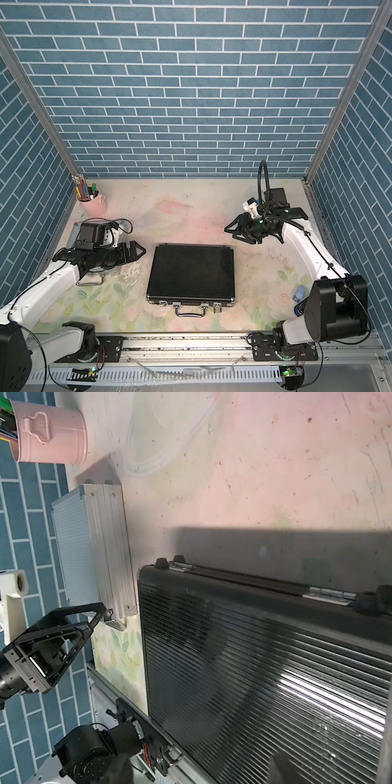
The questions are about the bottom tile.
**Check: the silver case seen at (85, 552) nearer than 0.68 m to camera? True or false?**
True

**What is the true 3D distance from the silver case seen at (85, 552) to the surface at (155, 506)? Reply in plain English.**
The straight-line distance between the silver case seen at (85, 552) and the surface at (155, 506) is 0.152 m.

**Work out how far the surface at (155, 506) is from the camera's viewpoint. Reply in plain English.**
The depth of the surface at (155, 506) is 0.415 m.

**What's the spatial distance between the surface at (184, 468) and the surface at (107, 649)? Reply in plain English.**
The 3D distance between the surface at (184, 468) and the surface at (107, 649) comes to 0.438 m.

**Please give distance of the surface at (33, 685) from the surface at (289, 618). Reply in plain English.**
As the crow flies, the surface at (33, 685) to the surface at (289, 618) is 0.305 m.

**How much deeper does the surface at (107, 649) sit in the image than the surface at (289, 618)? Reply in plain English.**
With the surface at (289, 618) set to zero depth, the surface at (107, 649) sits at 0.457 m.

